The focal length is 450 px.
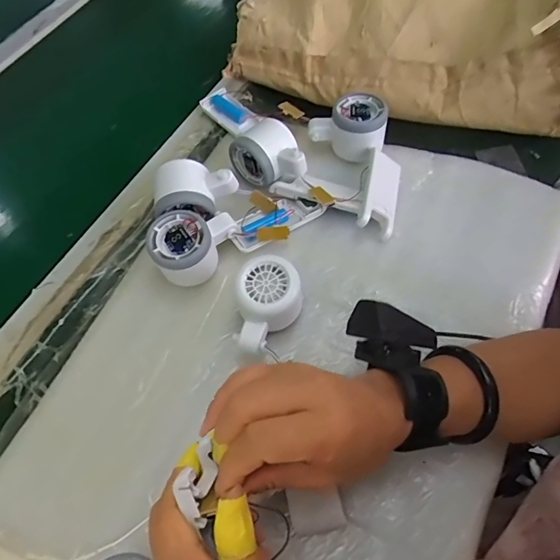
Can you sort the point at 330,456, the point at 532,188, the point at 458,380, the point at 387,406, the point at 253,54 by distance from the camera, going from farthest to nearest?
the point at 253,54, the point at 532,188, the point at 458,380, the point at 387,406, the point at 330,456

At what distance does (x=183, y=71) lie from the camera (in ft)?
2.217

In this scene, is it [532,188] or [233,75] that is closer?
[532,188]

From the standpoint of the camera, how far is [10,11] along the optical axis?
0.796 m

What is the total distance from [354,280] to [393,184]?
117mm

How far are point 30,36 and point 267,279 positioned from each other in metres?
0.586

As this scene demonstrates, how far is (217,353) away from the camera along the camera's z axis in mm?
404

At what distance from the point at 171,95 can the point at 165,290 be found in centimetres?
37.8

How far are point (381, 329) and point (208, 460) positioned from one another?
0.451 ft

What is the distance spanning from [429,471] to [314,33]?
18.43 inches

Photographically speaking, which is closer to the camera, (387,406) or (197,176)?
(387,406)

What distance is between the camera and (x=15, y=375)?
1.335ft

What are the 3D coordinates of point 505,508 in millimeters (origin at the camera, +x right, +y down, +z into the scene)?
(210, 213, 416)

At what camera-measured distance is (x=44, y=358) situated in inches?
16.30

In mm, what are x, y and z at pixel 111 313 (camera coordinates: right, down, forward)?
(-162, 32, 430)

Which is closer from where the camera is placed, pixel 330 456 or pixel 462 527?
pixel 330 456

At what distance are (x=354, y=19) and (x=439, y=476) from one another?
1.566 ft

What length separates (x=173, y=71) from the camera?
0.678 metres

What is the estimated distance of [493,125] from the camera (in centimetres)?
49.9

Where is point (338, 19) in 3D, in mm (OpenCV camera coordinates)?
(68, -299, 513)

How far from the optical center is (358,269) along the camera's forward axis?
16.92 inches

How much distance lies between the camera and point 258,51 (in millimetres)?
531

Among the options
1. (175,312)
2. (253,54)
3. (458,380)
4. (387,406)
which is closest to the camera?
(387,406)
